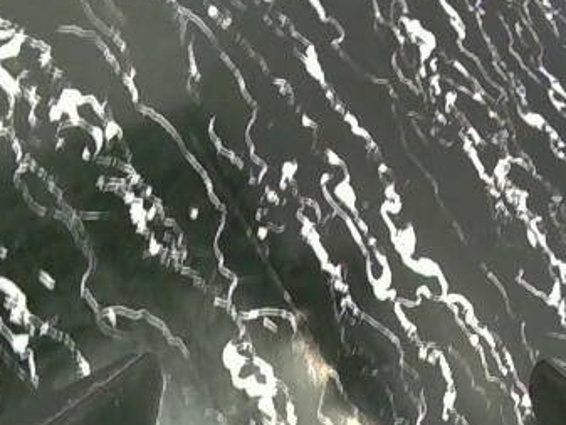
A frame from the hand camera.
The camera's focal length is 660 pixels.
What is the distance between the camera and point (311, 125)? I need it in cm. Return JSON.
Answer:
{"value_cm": 51.4}
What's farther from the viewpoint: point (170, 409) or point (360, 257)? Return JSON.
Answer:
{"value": "point (360, 257)"}
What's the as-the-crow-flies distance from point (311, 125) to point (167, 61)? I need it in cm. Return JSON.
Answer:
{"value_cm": 11.4}
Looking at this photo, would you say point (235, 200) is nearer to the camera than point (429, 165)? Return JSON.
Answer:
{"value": true}
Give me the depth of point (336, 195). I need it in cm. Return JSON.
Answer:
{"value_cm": 50.1}
